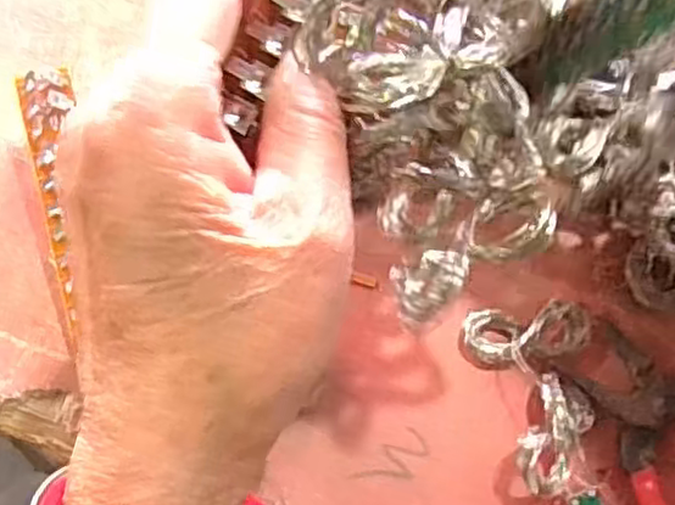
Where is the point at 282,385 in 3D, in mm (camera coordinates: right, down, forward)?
(-12, 28, 165)

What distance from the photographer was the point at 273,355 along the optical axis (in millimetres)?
163

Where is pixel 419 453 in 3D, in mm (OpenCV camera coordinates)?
(27, 69, 273)

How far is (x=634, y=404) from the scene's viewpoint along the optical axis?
0.284 metres

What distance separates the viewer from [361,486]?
0.264 m

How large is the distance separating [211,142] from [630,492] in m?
0.197

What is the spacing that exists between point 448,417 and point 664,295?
0.305 feet

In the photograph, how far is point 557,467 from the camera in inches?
10.54

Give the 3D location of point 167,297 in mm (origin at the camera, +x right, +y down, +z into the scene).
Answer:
(-35, 9, 156)

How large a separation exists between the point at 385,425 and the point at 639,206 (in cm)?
11.0

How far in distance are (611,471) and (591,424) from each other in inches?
0.67

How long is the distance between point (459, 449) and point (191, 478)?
13.5 centimetres

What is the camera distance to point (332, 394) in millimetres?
278

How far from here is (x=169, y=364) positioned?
6.22 inches

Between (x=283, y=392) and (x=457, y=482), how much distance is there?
0.126 metres

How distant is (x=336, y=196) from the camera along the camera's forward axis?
0.573 feet

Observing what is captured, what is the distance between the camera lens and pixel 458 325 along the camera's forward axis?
295 millimetres

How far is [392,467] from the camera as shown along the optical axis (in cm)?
26.9
